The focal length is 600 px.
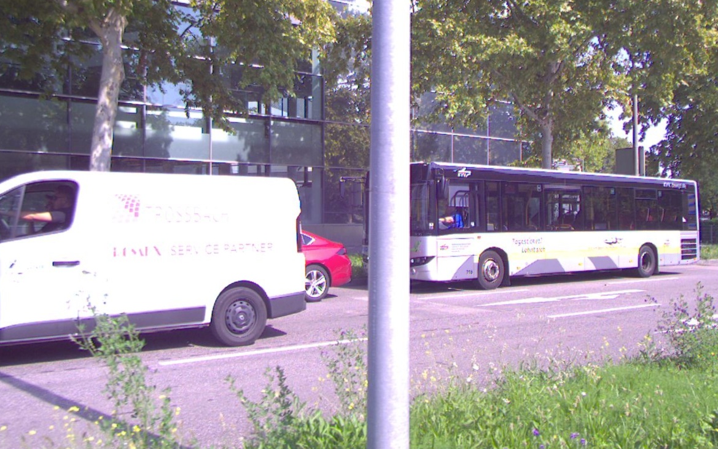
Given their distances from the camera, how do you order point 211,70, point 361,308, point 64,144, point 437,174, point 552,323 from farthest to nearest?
1. point 64,144
2. point 211,70
3. point 437,174
4. point 361,308
5. point 552,323

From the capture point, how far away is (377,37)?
2.47 metres

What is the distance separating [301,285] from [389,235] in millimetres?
5126

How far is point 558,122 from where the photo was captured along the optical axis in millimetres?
21056

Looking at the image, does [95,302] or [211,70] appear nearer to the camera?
[95,302]

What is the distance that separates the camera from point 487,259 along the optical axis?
1350 centimetres

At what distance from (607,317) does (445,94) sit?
955 cm

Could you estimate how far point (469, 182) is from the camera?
44.3 ft

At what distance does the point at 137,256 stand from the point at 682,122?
2904cm

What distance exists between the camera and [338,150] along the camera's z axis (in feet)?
122

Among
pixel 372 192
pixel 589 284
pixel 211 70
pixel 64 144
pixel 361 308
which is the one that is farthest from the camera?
pixel 64 144

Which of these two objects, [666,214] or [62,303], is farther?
[666,214]

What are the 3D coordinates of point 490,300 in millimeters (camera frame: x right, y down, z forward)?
(2320, 1288, 10894)

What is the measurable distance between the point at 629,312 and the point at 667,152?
2559cm

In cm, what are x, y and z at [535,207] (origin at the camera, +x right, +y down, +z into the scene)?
(517, -49, 1803)

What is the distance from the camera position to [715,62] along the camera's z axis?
16.7 meters

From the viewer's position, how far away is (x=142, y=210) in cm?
642

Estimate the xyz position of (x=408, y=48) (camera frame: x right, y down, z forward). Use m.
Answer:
(0.20, -0.69, 2.46)

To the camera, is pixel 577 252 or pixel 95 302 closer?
pixel 95 302

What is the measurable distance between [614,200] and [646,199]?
1.03m

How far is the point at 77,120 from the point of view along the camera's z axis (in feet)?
90.5

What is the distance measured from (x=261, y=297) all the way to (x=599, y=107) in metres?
18.7

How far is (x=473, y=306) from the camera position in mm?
10186
